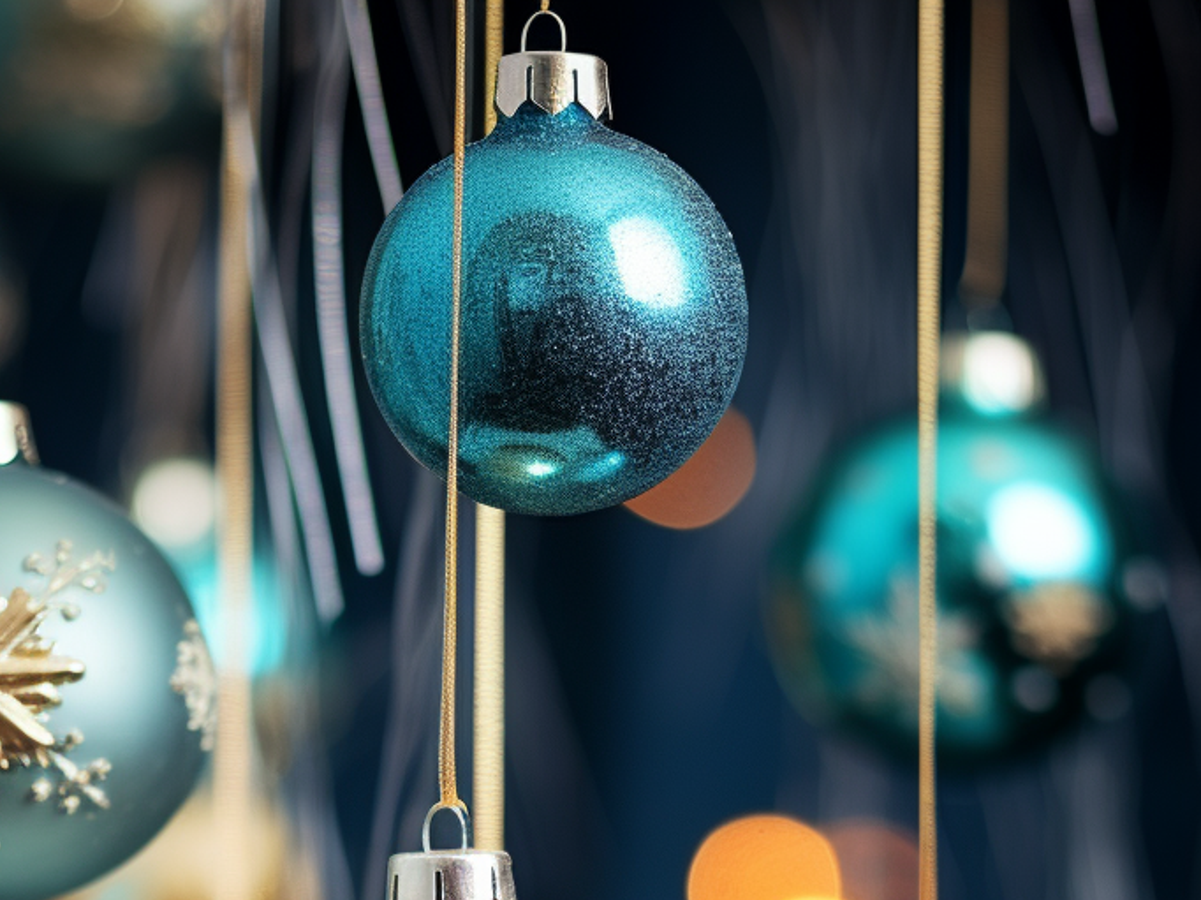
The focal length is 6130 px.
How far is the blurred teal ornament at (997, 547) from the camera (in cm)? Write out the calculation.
Opposite edges: (970, 327), (970, 764)
True size ≈ 6.9 cm
Apparent size = 764 - 327 = 437 px
Depth = focal length · true size / apparent size = 6130 · 6.9 / 437 = 96.8 cm
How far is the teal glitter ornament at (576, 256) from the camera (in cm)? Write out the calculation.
Opposite edges: (551, 49), (551, 517)
True size ≈ 6.0 cm
Apparent size = 517 - 49 = 468 px
Depth = focal length · true size / apparent size = 6130 · 6.0 / 468 = 78.6 cm
